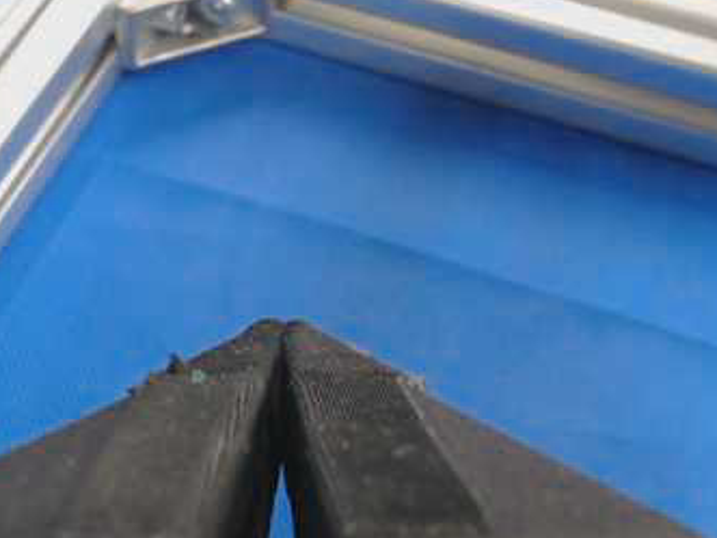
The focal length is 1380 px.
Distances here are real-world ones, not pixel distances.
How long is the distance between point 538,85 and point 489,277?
5.2 cm

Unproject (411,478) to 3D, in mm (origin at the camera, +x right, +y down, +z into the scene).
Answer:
(4, 14, 93)

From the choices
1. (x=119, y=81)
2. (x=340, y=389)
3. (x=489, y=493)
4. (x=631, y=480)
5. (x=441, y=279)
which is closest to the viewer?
(x=489, y=493)

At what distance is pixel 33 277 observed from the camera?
291mm

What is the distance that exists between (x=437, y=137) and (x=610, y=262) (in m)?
0.05

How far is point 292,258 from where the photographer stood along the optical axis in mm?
301

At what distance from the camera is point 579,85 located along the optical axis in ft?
1.07

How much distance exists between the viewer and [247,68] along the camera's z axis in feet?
1.12

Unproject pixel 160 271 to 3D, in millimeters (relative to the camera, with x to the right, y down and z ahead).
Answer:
(-43, 0, 295)

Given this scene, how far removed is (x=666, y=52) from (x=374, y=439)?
22.4 centimetres

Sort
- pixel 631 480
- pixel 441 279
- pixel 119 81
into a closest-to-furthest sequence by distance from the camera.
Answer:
pixel 631 480 → pixel 441 279 → pixel 119 81

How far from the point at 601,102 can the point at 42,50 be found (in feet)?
0.42

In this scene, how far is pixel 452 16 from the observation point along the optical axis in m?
0.32

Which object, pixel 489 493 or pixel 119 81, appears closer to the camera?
pixel 489 493

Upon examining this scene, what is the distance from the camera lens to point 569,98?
0.33 m

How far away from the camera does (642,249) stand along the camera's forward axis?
31.2 cm

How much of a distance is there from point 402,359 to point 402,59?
0.08m

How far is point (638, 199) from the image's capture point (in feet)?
1.06

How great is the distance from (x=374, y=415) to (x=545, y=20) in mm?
217

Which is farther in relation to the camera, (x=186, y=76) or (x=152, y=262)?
(x=186, y=76)

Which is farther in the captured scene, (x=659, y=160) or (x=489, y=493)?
(x=659, y=160)

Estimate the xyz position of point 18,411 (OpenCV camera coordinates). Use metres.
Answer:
(-0.067, 0.028, 0.268)

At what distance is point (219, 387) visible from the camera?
11.9 cm
